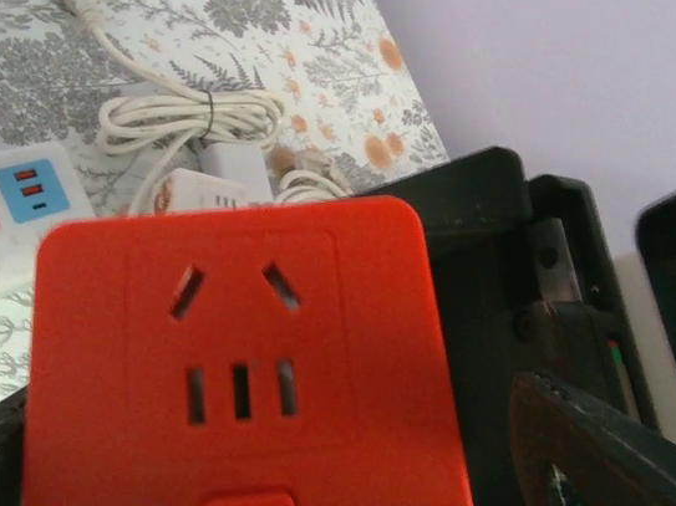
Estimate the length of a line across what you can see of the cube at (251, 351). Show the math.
Real size ≈ 5.8 cm
Endpoints: (31, 351), (445, 351)
Apparent size = 445 - 31 = 414 px
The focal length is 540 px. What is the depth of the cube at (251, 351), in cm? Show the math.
Depth = focal length × real size / apparent size = 540 × 5.8 / 414 = 7.6 cm
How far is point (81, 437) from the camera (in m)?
0.071
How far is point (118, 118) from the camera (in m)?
0.374
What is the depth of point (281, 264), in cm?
8.0
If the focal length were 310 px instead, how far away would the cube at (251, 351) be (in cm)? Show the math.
Depth = focal length × real size / apparent size = 310 × 5.8 / 414 = 4.3 cm
